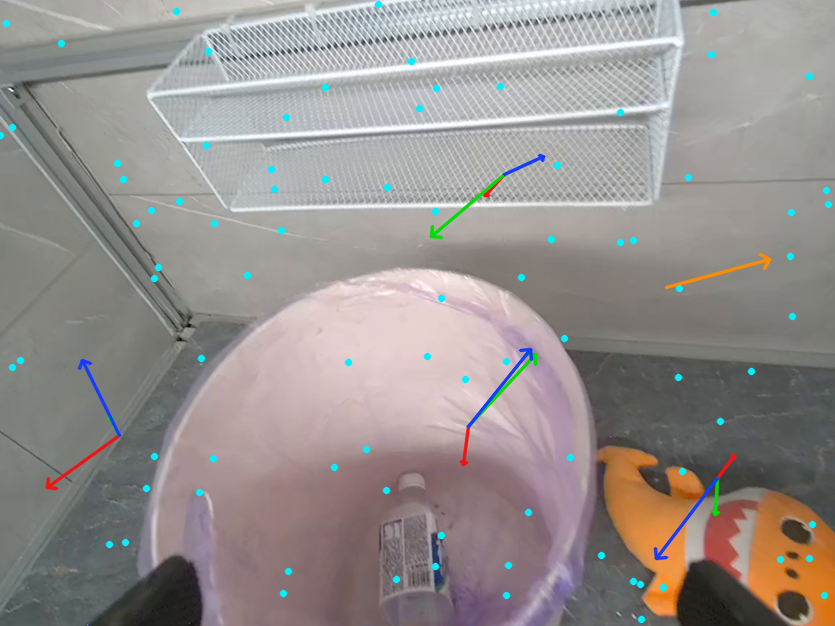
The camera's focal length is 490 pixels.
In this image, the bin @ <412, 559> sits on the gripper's left.
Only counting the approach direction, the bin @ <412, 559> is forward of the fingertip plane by 249 millimeters.
